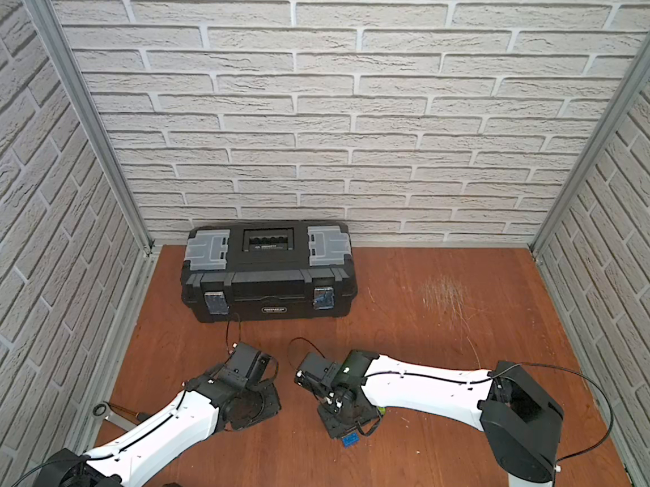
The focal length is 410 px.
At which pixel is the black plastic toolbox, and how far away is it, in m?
(251, 272), 0.934 m
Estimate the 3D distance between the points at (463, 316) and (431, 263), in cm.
19.1
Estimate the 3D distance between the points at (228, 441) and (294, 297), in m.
0.347
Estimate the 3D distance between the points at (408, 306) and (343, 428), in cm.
43.8
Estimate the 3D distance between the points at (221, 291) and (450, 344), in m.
0.579
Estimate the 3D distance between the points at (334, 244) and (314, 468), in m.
0.498
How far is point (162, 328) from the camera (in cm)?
104.2
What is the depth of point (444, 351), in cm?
100.5
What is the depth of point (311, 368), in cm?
69.1
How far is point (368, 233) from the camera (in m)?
1.243
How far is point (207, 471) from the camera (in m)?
0.830
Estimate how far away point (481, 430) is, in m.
0.475
